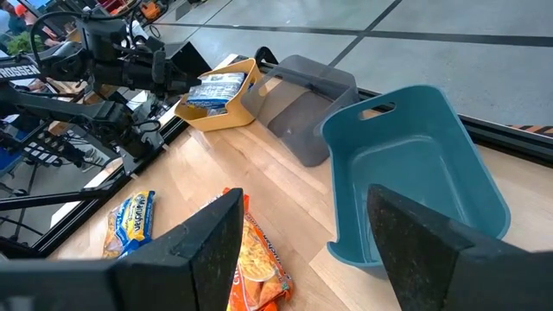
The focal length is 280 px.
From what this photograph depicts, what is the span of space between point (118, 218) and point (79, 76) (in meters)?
0.287

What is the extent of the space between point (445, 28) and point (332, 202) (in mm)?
1945

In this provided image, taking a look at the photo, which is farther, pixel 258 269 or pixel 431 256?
pixel 258 269

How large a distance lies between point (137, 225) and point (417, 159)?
48.1cm

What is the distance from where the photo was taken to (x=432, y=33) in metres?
1.817

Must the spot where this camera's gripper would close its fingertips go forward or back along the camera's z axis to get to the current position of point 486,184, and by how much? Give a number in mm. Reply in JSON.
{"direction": "forward", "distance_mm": 119}

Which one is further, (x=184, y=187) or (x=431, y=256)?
(x=184, y=187)

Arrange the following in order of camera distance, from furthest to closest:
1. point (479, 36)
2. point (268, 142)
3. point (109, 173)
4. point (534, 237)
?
point (479, 36), point (109, 173), point (268, 142), point (534, 237)

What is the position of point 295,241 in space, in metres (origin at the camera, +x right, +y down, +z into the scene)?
(0.026, 0.114, 0.374)

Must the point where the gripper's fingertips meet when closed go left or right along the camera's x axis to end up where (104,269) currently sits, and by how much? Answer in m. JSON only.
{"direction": "left", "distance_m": 0.032}

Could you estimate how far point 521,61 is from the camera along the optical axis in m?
1.359

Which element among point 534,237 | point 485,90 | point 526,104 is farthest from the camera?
point 485,90

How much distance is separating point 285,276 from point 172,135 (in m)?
0.543

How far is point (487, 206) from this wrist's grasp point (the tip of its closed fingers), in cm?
21.8

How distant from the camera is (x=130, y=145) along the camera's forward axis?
693 millimetres

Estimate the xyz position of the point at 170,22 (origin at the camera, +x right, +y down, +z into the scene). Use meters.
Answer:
(-1.756, -2.239, 4.657)

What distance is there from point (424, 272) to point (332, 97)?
18.08 inches

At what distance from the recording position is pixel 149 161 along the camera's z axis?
0.720 metres

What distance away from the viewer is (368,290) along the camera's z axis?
29.3 centimetres

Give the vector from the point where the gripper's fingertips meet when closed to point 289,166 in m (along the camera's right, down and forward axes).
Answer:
(0.011, -0.002, 0.359)

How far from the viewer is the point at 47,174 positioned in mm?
3082

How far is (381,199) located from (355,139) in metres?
0.310

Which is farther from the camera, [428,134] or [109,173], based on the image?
[109,173]

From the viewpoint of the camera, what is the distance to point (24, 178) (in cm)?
323.1

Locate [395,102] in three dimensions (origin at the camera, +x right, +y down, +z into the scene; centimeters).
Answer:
(15.0, -6.7, 35.1)

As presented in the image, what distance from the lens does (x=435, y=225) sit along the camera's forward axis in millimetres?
70

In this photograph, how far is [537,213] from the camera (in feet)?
0.867
